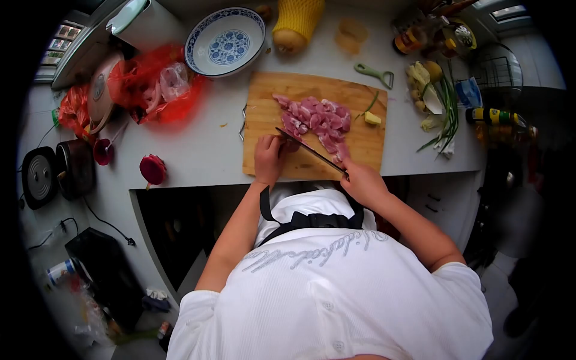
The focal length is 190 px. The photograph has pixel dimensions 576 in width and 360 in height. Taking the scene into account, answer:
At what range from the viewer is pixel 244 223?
0.371 metres

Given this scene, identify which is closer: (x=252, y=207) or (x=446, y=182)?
(x=252, y=207)

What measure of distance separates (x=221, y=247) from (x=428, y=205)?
127.3 centimetres

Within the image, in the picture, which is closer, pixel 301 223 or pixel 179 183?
pixel 301 223

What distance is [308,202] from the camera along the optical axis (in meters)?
0.385

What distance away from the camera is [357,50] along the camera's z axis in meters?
0.421

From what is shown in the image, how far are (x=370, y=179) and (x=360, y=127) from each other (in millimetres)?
196

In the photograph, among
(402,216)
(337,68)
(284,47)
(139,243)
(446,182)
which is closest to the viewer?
(402,216)

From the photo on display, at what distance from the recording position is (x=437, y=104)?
42.0 cm

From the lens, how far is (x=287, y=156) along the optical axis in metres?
0.469

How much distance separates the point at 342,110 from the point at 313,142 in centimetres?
11.6

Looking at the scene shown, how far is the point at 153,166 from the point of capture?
1.329ft

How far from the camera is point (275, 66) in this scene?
1.483 ft

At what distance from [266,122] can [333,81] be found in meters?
0.210

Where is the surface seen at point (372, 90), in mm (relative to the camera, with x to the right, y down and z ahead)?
(208, -249, 452)

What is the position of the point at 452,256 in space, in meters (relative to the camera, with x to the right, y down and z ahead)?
(0.305, 0.155, 0.247)

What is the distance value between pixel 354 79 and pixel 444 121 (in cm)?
34.2

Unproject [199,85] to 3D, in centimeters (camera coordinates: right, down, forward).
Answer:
(-28.2, -26.2, 41.8)

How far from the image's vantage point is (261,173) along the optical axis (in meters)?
0.438

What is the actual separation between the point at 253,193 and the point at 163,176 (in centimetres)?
29.2

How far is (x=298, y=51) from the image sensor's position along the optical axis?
39.9 cm

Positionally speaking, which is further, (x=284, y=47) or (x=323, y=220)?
(x=284, y=47)

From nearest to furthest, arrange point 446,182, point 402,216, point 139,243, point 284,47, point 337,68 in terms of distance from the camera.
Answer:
point 402,216, point 284,47, point 337,68, point 139,243, point 446,182
